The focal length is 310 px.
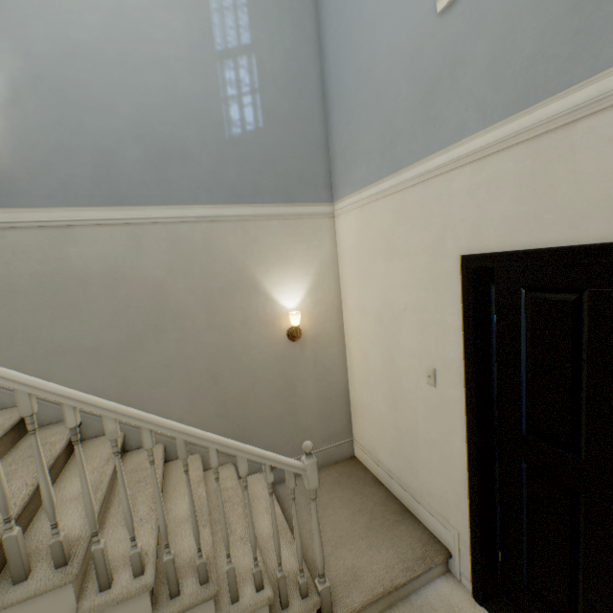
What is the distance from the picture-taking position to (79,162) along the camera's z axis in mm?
2139

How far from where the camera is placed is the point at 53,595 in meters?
1.24

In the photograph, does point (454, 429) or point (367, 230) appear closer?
point (454, 429)

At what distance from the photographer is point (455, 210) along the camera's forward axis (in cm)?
169

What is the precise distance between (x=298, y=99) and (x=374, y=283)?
5.81 feet

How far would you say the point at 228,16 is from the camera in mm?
2430

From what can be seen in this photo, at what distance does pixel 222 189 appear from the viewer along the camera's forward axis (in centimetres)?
252

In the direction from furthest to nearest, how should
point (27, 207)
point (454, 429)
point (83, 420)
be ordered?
point (83, 420) > point (27, 207) > point (454, 429)

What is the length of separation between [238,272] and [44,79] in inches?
69.9

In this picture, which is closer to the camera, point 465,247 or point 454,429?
point 465,247

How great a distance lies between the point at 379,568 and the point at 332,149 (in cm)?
326

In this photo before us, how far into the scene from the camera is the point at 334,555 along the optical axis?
2146 mm

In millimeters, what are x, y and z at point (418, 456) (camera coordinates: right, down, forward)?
(831, 1117, 2283)

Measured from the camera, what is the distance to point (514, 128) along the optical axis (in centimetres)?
136

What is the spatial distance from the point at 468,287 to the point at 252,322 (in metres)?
1.73

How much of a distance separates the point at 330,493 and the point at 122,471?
6.47ft

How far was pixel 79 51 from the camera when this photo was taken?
209cm

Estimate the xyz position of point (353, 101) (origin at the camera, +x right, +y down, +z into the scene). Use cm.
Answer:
(37, -161, 240)

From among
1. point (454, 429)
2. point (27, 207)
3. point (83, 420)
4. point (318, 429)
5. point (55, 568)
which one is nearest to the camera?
point (55, 568)

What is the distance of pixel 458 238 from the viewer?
5.57 ft

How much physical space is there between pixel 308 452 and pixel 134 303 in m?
1.70

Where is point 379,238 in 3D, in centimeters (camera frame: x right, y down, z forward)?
(56, -52, 234)

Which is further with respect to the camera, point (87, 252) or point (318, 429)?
point (318, 429)
